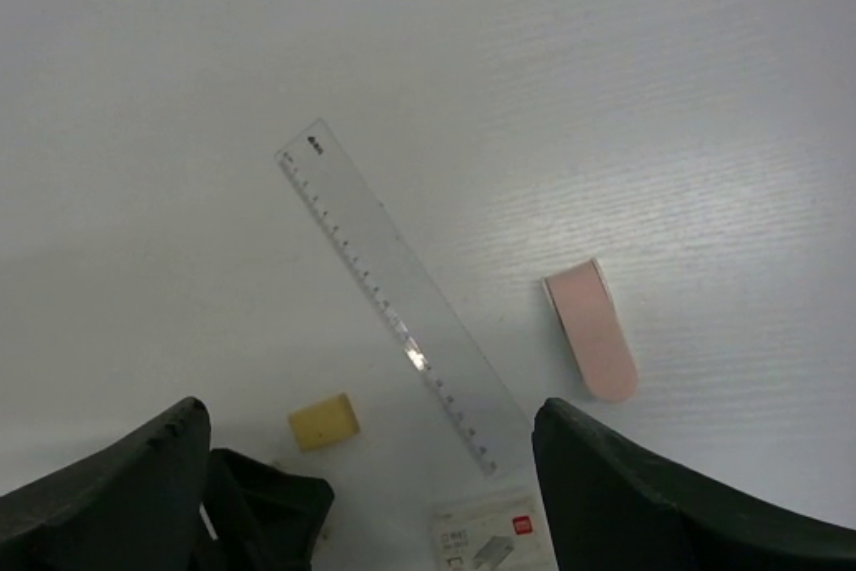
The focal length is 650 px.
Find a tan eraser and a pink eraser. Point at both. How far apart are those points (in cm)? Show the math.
Tan eraser: at (324, 421), depth ≈ 34.0 cm
Pink eraser: at (589, 332), depth ≈ 28.6 cm
Difference in the image plane ≈ 13.1 cm
Depth difference = 34.0 − 28.6 = 5.4 cm
Distance = √(difference in the image plane² + depth difference²) = √(13.1² + 5.4²) = 14.2 cm
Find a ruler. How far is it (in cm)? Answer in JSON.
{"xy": [403, 306], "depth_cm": 33.9}
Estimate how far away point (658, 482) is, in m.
0.092
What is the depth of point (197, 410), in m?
0.136
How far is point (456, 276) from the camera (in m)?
0.332
